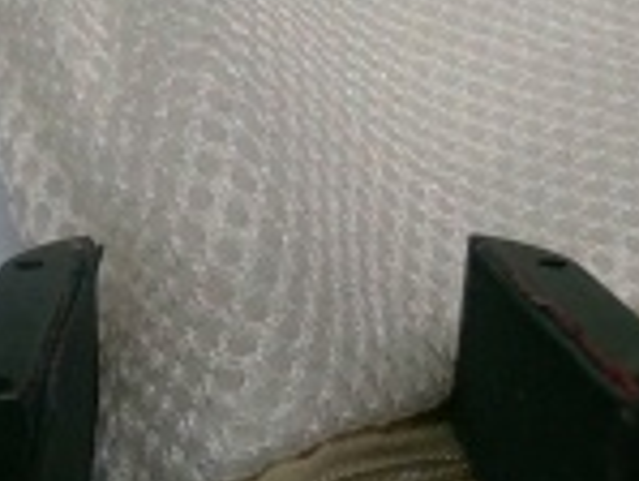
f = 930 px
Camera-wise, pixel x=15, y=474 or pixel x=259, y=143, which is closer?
The nearer one is pixel x=15, y=474.
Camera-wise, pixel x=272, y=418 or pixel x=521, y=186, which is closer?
The nearer one is pixel x=272, y=418.
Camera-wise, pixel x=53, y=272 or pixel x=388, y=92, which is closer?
The nearer one is pixel x=53, y=272.
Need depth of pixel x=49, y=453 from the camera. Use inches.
Its depth is about 2.9 inches.
